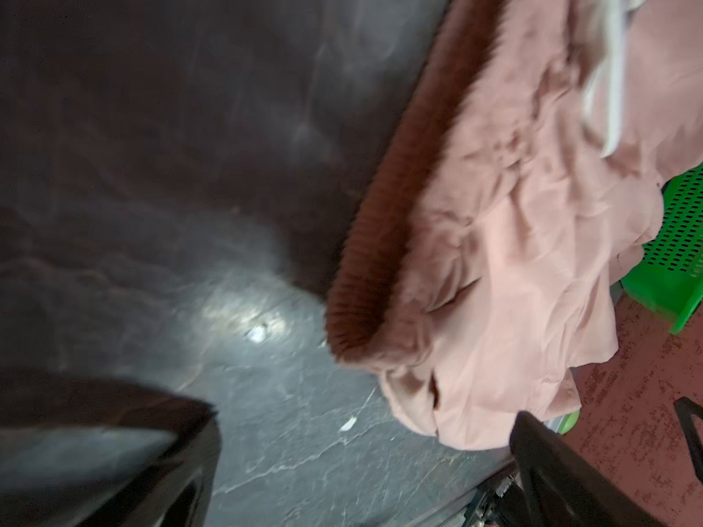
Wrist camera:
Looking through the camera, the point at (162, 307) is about 76 mm away.
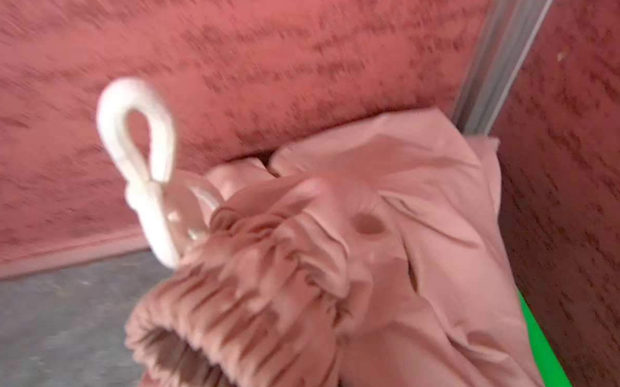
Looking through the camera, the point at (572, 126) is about 302 mm away.
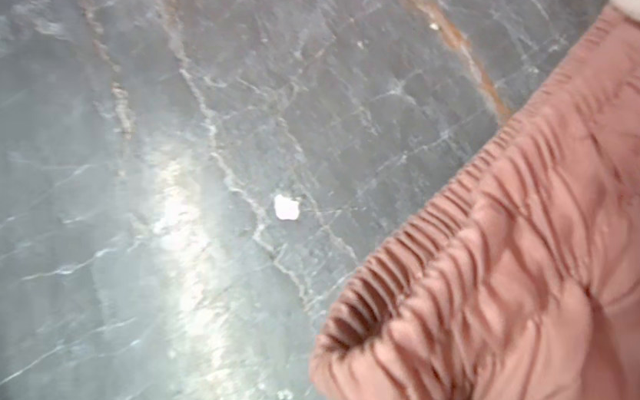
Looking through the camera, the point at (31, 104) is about 189 mm away.
